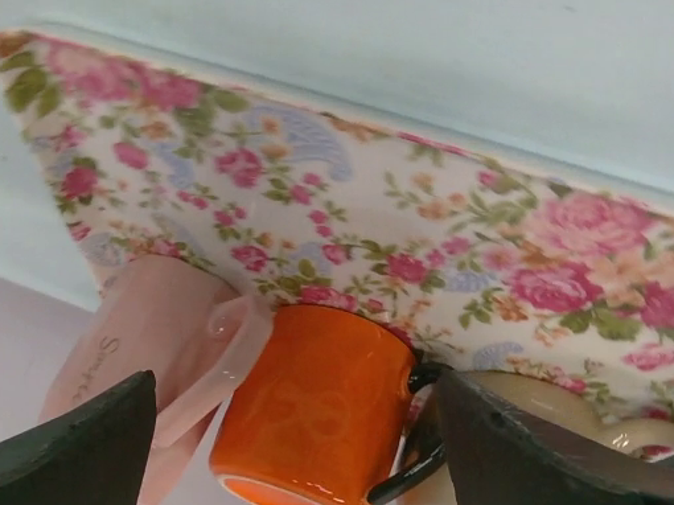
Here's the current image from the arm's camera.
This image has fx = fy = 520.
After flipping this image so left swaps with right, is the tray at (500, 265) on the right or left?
left

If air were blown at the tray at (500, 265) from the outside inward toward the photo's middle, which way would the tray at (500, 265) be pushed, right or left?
left

